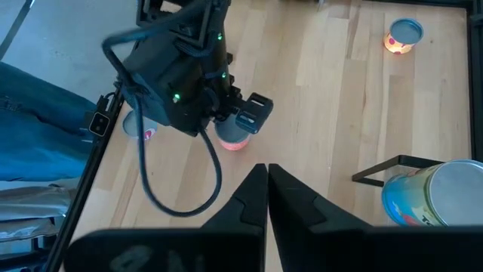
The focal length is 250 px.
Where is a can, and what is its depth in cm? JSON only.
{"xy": [403, 37], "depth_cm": 50.3}
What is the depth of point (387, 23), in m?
0.551
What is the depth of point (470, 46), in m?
0.508
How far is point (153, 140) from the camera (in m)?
0.527
